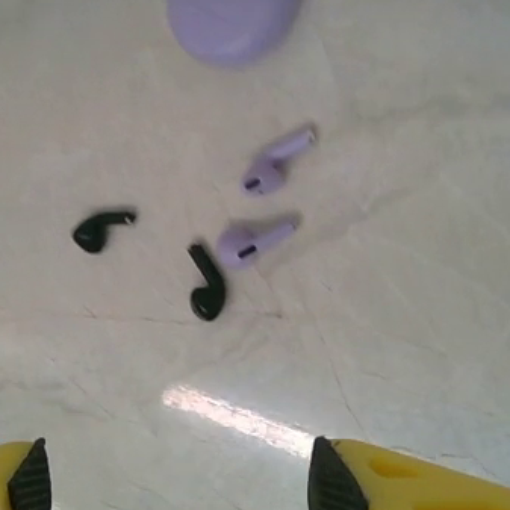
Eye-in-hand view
Q1. Discarding the one that sits lower in the picture, which of the lavender earbud at (264, 176) or the black earbud at (208, 298) is kept?
A1. The lavender earbud.

Q2. After applying np.flipud to the image, which would appear higher, the black earbud at (208, 298) or the lavender earbud at (264, 176)?
A2. The black earbud.

